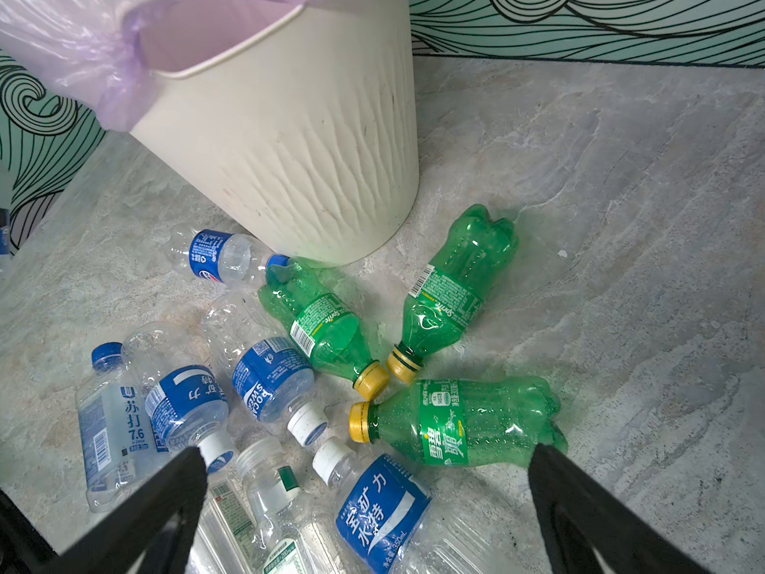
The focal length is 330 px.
- Based on the photo, which is closer to the gripper's fingertips: the blue label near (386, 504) or the green bottle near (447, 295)?
= blue label
- To reach the green bottle in this image, which way should the yellow cap near (360, 408) go vertically?
= up
- Would a 20 centimeters forward shift leave the gripper's fingertips short of the yellow cap near (360, 408)?
= Nope
